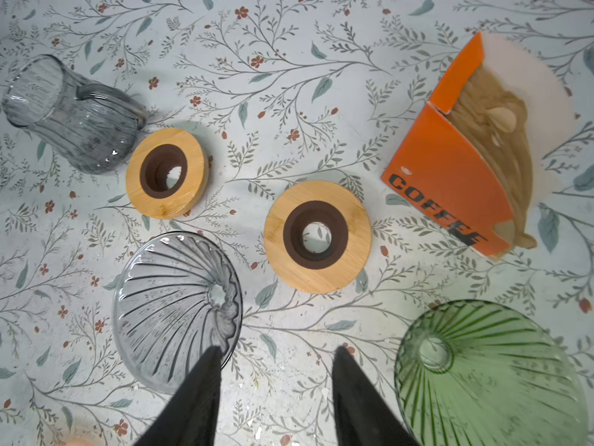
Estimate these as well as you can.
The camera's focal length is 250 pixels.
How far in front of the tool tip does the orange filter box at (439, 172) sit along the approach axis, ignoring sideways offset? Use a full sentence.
Only counting the approach direction, the orange filter box at (439, 172) is forward of the fingertip plane by 0.108 metres.
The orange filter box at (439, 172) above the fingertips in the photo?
Yes.
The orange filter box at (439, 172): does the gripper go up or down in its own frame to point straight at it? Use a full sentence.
To aim directly at the orange filter box at (439, 172), the end effector must shift, in its own frame, up.
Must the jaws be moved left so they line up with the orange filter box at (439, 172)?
No
